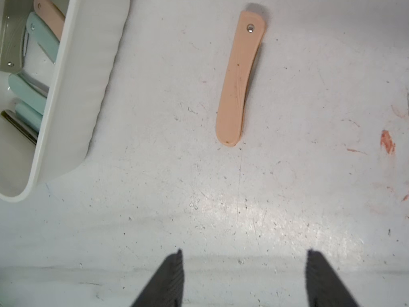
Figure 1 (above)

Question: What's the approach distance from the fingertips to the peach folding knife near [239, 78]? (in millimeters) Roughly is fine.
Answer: 135 millimetres.

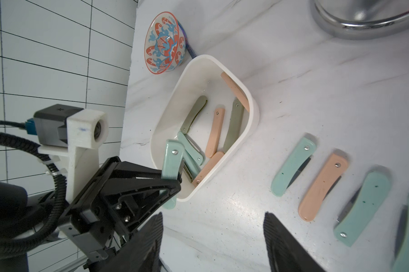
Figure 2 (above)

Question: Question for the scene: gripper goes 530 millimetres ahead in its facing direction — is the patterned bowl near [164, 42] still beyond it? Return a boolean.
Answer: False

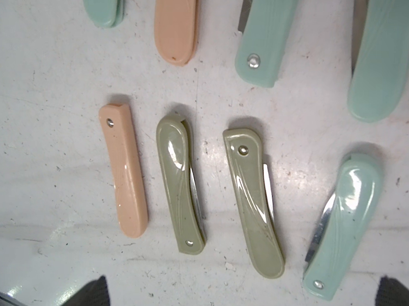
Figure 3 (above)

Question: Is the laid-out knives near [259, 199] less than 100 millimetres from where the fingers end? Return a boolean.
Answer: True

